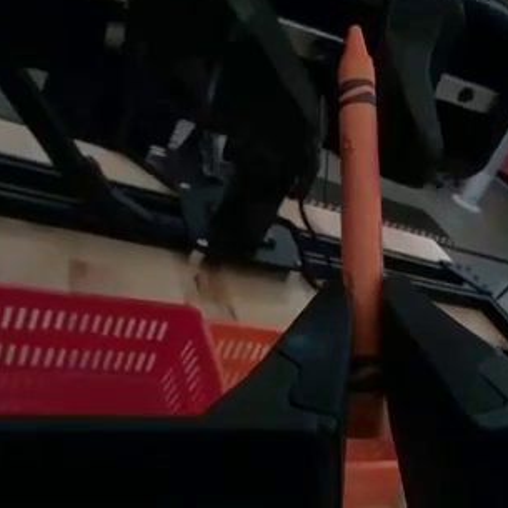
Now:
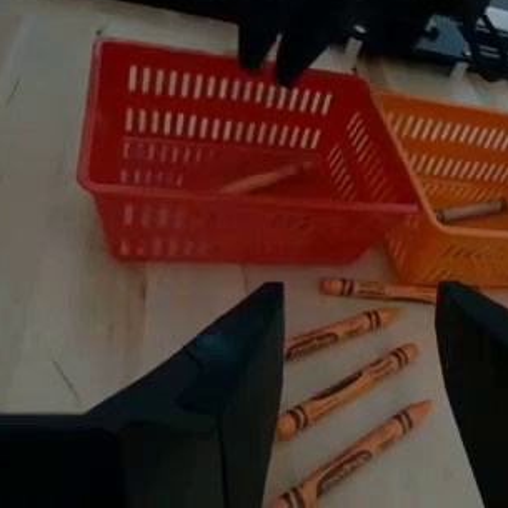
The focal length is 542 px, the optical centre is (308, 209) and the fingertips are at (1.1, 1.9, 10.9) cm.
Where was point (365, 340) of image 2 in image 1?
out of view
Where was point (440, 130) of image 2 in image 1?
[264, 352]
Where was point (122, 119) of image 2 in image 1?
out of view
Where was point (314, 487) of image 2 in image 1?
out of view
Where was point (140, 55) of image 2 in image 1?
out of view
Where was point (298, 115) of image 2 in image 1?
[134, 342]
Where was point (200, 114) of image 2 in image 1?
[33, 343]
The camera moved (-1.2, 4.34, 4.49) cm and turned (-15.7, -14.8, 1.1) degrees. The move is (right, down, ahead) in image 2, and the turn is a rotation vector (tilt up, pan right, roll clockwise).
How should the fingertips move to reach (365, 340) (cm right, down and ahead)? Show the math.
In image 1: out of view, so can't triangulate
Estimated depth ≈ 26.3 cm
Right of the camera = (x − centre x) × depth / focal length = (365 − 308) × 26.3 / 542 = 2.8 cm
Down from the camera = (y − centre y) × depth / focal length = (340 − 209) × 26.3 / 542 = 6.4 cm
Offset = (right, down, depth) − fingertips = (2.8, 6.4, 26.3) − (1.1, 1.9, 10.9) = (1.7, 4.5, 15.4) cm
Between the fingers? no
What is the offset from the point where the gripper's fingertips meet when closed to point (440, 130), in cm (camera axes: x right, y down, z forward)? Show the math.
In image 1: (264, 352)
Lens distortion: small
Corrected for the turn = (264, 352) rotated by (15.7, 14.8, -1.1) degrees = (406, 200)
Disparity in y = 200 − 130 = 70 px
Pixels from centre = 200 − 209 = -9 px
Depth = (focal length × move down − pixels from centre × move ahead) / disparity = (542 × 4.34 − (-9) × 4.49) / 70 = (2352.28 − (-40.41)) / 70 = 2392.69 / 70 = 34.2 cm
Right of the camera = (x − centre x) × depth / focal length = (440 − 308) × 34.2 / 542 = 8.3 cm
Down from the camera = (y − centre y) × depth / focal length = (130 − 209) × 34.2 / 542 = -5.0 cm
Offset = (right, down, depth) − fingertips = (8.3, -5.0, 34.2) − (1.1, 1.9, 10.9) = (7.2, -6.9, 23.3) cm
Between the fingers? no
